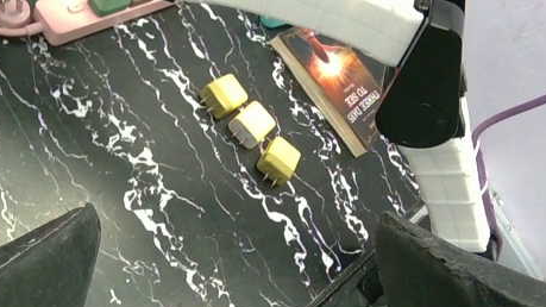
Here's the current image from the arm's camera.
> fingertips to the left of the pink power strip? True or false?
false
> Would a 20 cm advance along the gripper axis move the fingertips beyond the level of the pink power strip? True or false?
false
